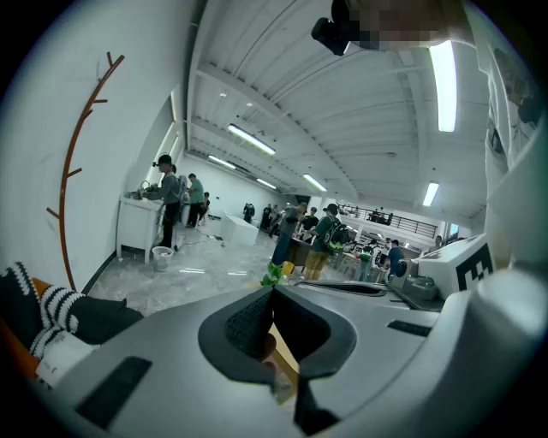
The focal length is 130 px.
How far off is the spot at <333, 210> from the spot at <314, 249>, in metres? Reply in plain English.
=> approx 0.63 m
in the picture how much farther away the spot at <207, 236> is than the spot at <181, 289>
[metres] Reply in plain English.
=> Depth difference is 1.86 m.
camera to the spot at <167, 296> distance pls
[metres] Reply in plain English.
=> I'd say 1.06 m.
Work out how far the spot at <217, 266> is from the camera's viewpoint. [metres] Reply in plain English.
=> 2.01 m.
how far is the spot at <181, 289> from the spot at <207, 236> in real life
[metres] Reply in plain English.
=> ~2.00 m
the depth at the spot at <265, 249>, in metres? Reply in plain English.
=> 3.44 m.
